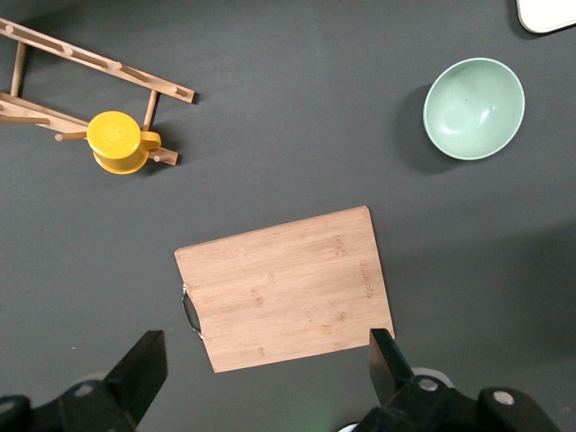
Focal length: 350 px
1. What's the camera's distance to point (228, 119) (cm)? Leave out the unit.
54.9
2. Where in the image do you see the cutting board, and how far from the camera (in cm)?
(285, 285), 58.8 cm
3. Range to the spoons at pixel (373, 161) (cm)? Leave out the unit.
Not found
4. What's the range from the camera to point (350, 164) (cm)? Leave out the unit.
55.2
